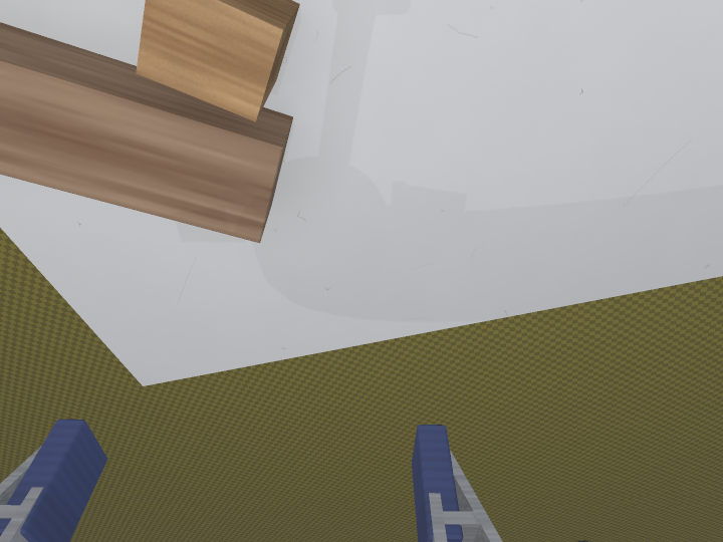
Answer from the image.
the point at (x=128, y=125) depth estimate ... 19.8 cm
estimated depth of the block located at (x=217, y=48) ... 16.5 cm
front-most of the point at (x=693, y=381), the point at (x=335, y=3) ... The point at (x=335, y=3)
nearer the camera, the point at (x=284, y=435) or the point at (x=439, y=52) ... The point at (x=439, y=52)
